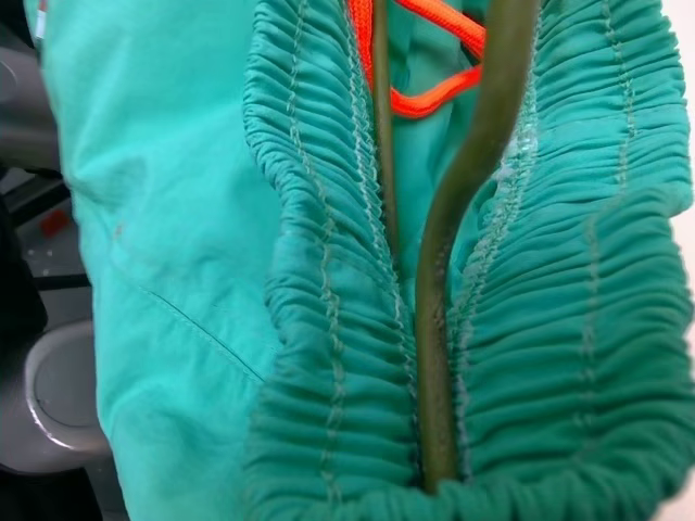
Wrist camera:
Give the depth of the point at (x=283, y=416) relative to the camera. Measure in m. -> Roughly 0.079 meters.
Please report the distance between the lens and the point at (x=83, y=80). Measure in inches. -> Roughly 5.5 inches.
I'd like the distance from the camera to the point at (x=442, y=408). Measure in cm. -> Roughly 8.6 centimeters.
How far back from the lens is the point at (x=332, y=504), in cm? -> Roughly 7.6 centimeters.
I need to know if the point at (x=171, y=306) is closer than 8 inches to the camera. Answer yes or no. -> Yes.
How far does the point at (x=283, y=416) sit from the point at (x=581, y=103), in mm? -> Roughly 88 millimeters.
